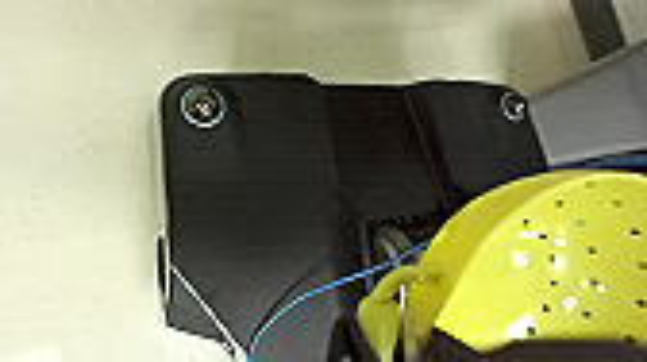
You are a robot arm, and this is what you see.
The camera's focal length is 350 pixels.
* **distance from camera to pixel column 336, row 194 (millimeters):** 467
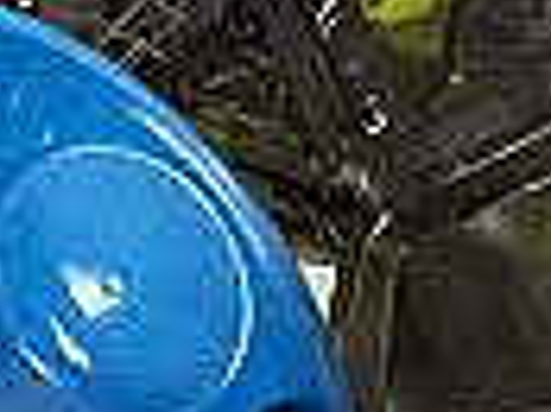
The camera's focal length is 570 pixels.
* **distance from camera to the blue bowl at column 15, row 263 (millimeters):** 197
